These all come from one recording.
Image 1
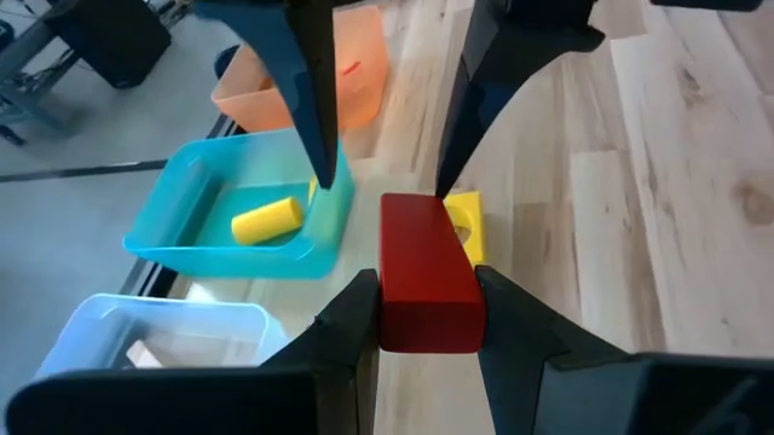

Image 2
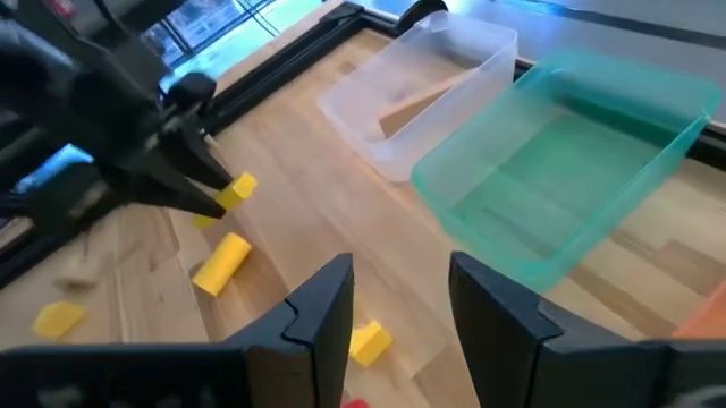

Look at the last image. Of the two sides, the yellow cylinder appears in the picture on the left.
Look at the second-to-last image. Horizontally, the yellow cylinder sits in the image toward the left.
